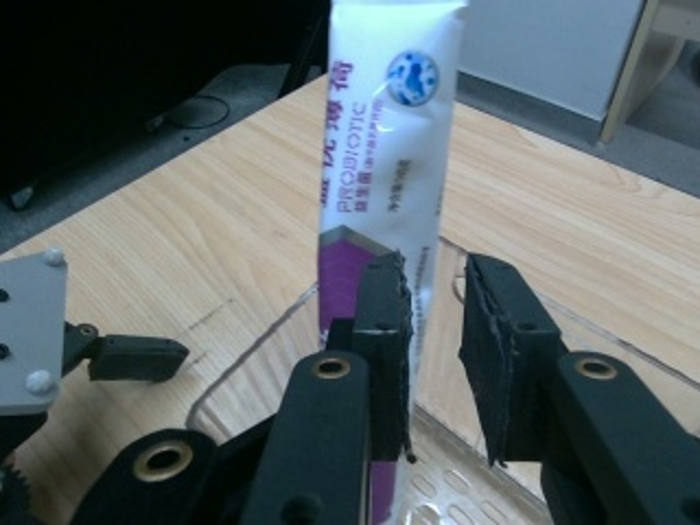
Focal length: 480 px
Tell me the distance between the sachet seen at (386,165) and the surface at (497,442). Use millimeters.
Roughly 75 mm.

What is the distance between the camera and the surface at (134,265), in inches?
Roughly 12.4 in.

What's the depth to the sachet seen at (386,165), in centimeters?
Roughly 12.6 cm.

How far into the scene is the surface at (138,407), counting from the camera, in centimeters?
Roughly 25.4 cm.

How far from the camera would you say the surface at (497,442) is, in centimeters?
Roughly 7.8 cm.

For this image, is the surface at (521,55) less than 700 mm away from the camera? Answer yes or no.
No.

